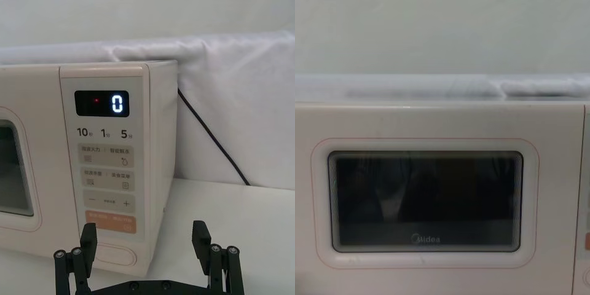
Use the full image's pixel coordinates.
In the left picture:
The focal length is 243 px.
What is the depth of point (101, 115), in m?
0.226
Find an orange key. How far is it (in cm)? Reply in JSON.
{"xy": [113, 223], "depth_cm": 26.7}
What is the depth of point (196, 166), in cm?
54.2
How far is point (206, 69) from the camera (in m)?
0.454
